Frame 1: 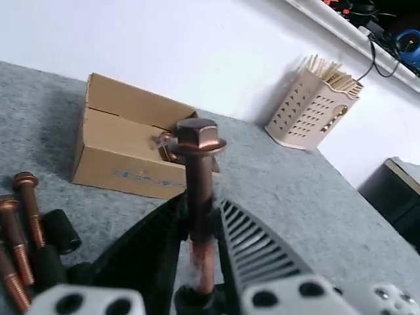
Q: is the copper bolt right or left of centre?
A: left
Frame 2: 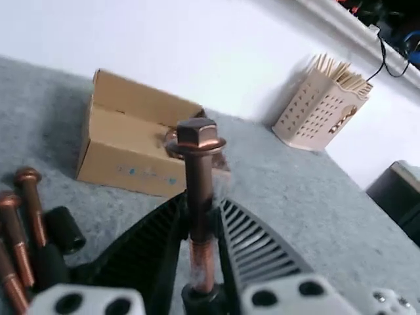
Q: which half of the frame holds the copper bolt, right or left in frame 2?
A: left
